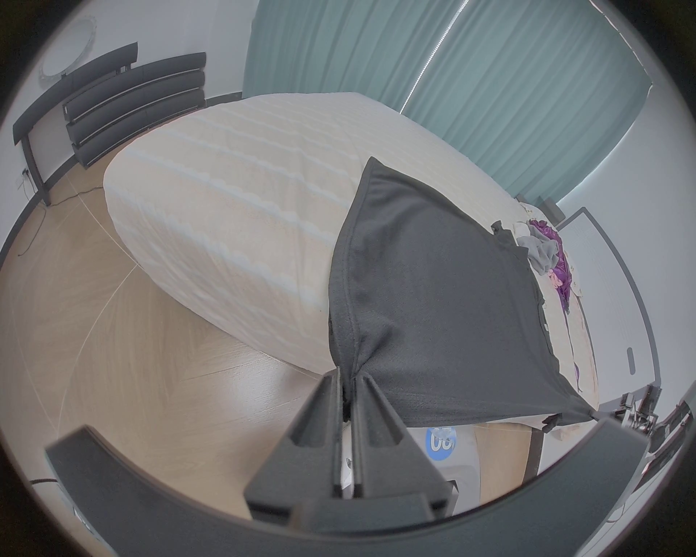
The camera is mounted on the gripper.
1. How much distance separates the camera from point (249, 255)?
Approx. 189 millimetres
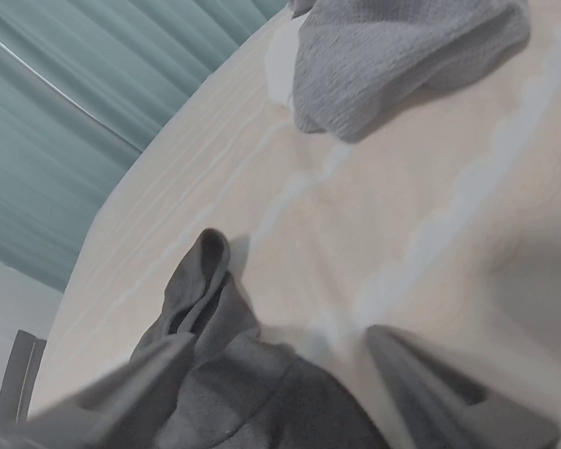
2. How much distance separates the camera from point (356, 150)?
Approx. 130 millimetres
